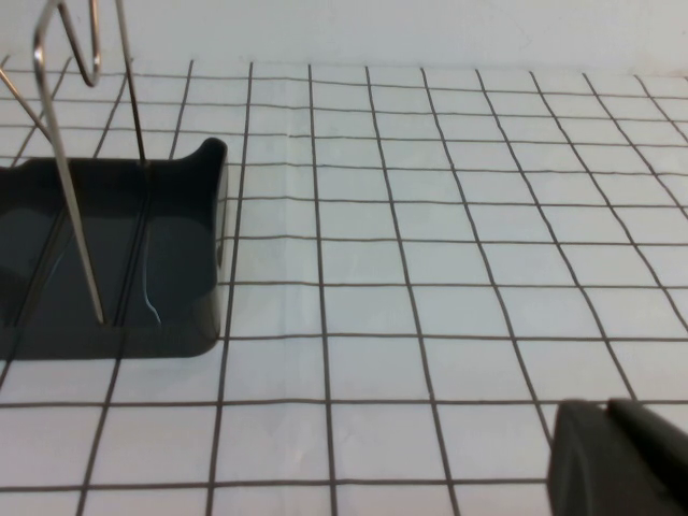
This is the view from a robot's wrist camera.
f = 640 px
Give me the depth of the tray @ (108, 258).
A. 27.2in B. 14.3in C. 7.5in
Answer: B
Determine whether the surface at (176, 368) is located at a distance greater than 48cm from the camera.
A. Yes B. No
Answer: B
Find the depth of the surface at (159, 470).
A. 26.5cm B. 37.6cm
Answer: A
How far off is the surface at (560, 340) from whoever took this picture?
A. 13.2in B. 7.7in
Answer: A
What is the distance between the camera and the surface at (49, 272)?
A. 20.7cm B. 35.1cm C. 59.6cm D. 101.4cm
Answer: B
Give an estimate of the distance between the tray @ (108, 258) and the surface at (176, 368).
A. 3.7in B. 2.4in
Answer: A
